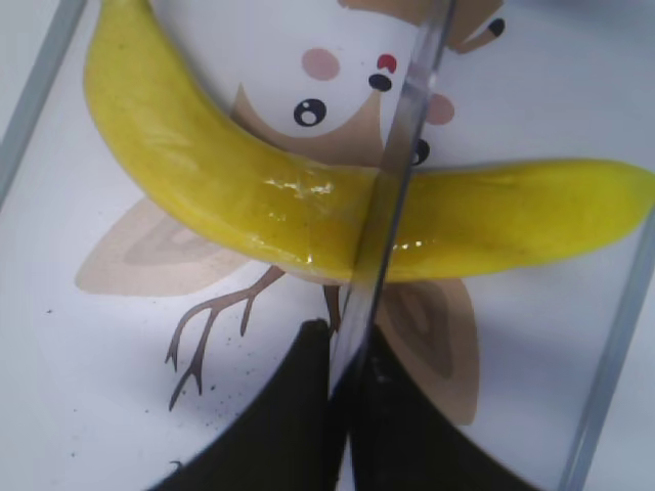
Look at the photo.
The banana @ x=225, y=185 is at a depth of 0.134 metres.
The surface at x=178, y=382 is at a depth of 0.150 metres.
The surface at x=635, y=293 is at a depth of 0.166 metres.
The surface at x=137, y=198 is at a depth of 0.146 metres.
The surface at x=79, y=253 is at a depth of 0.145 metres.
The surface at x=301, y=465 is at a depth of 0.067 metres.
